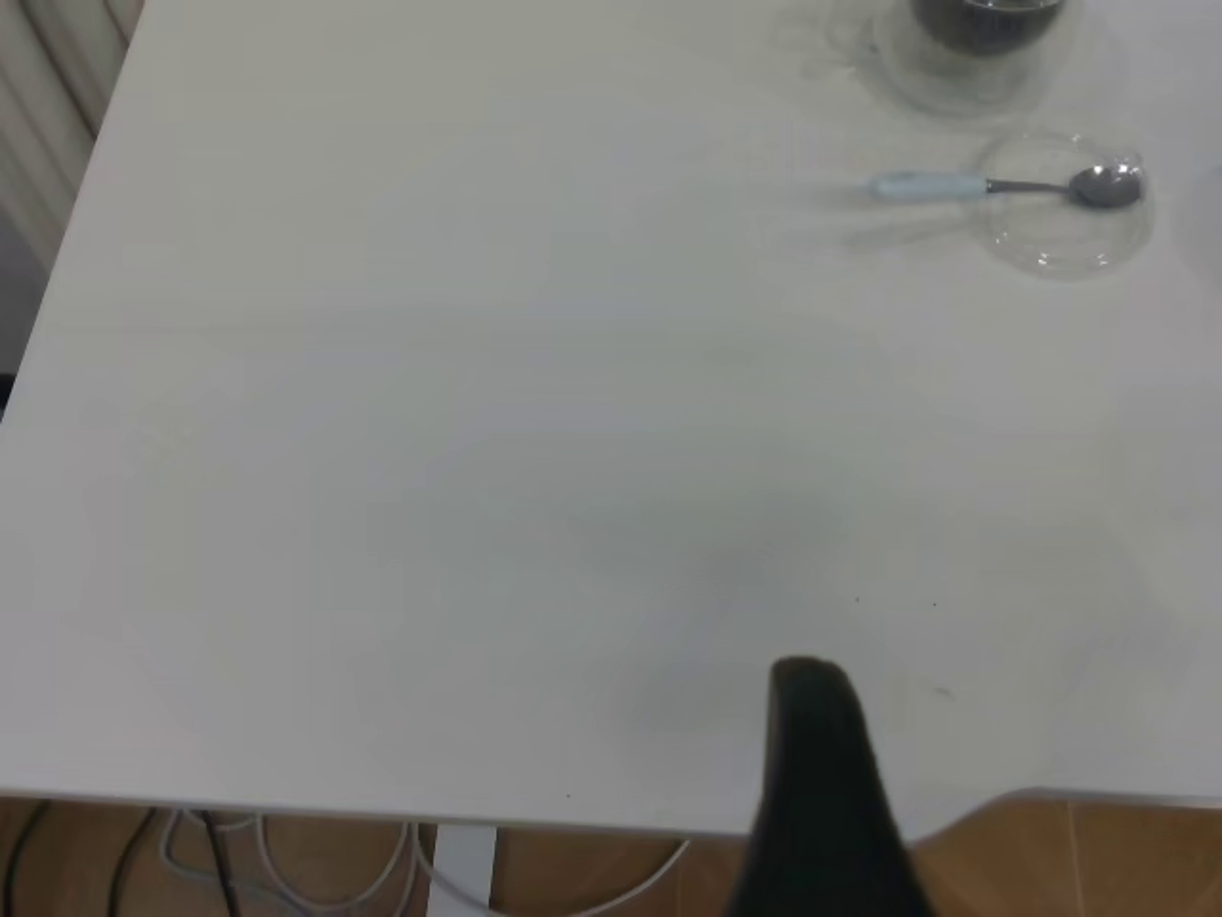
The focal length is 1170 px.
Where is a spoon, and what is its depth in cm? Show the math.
Location: (1100, 186)
Edges: (875, 195), (1142, 186)
Apparent span = √((1142 - 875)² + (195 - 186)²) = 267 px
Actual span ≈ 12.6 cm
Distance from the camera = focal length × actual span / apparent span = 1170 × 12.6 / 267 = 55.2 cm
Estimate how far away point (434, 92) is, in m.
0.602
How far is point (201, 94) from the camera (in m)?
0.604
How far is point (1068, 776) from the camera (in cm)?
45.1
